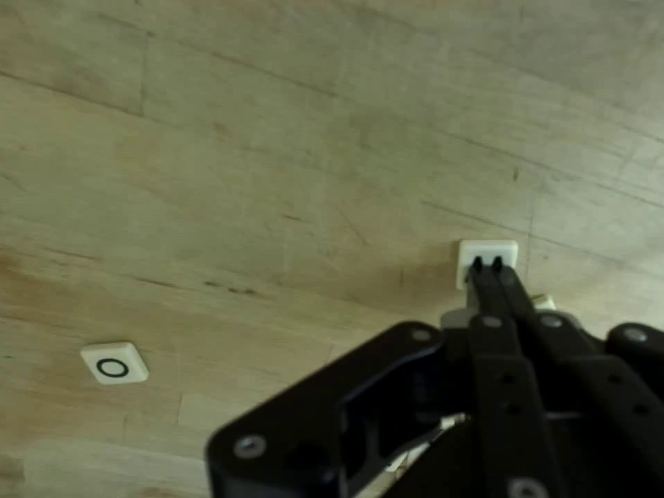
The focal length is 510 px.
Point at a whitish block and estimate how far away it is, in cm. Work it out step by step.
Pixel: (112, 358)
Edges: (87, 365), (142, 361)
Apparent span = √((142 - 87)² + (365 - 361)²) = 55 px
Actual span ≈ 2.0 cm
Depth = focal length × actual span / apparent span = 510 × 2.0 / 55 = 18.5 cm
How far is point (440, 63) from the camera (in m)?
0.13
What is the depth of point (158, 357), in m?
0.20
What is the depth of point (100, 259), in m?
0.17
